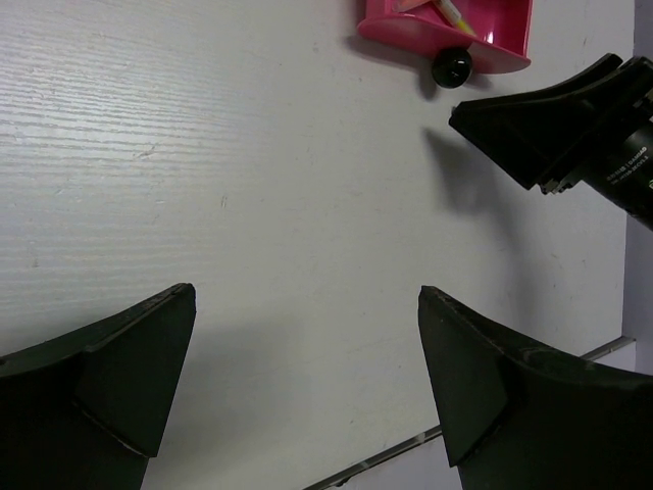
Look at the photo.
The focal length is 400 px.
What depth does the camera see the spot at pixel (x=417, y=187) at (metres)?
Roughly 0.331 meters.
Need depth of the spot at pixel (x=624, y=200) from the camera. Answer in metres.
It's 0.291 meters away.
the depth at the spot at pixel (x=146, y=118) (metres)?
0.208 meters.
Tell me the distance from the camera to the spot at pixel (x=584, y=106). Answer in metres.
I'd estimate 0.261 meters.
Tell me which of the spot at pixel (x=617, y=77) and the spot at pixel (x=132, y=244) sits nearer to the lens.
The spot at pixel (x=132, y=244), it seems.
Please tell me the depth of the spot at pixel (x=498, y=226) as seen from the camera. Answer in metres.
It's roughly 0.403 meters from the lens.
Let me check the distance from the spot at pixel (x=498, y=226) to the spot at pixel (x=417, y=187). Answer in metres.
My estimate is 0.126 meters.
